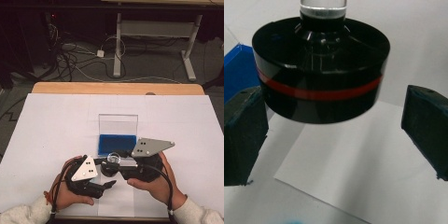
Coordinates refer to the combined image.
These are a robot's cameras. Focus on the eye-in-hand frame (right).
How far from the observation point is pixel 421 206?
14.1 cm

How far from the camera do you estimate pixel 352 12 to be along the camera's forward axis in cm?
30.3

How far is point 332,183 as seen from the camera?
0.152m

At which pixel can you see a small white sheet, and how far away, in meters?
(370,177), 0.154 meters

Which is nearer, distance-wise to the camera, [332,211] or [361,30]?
[361,30]

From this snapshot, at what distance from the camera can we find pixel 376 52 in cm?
7.3

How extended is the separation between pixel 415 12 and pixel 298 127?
24.6 cm

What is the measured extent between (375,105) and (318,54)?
135 millimetres

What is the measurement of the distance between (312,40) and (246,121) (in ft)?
0.131

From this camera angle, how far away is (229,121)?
0.219 feet

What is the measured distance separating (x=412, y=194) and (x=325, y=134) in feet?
0.264

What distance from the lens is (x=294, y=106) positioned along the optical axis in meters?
0.071

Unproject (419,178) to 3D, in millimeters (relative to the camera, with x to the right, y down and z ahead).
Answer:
(61, 49, 152)

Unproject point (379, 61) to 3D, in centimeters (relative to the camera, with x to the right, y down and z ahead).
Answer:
(1.5, -1.7, 7.0)

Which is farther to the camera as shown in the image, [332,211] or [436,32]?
[436,32]

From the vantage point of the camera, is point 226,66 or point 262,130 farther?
point 226,66

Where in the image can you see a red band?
(321,94)

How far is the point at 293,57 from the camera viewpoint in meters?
0.066

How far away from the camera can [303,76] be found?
63 millimetres
